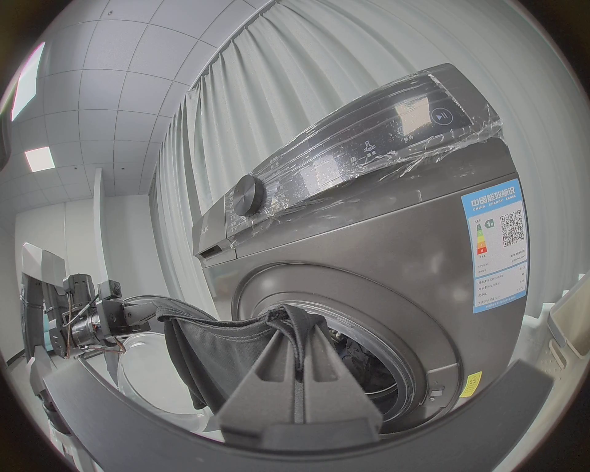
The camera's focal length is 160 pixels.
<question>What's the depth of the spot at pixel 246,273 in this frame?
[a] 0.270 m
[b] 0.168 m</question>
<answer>[a]</answer>
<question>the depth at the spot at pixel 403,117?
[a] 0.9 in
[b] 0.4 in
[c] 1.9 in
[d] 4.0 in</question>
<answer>[d]</answer>
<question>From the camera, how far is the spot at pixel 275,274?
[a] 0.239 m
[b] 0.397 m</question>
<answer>[a]</answer>
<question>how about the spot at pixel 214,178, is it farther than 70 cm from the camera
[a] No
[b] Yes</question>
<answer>[b]</answer>
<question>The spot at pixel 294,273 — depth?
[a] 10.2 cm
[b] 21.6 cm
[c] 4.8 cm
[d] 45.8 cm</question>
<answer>[b]</answer>
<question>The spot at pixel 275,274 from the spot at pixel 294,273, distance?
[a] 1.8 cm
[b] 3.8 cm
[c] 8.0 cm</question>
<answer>[b]</answer>
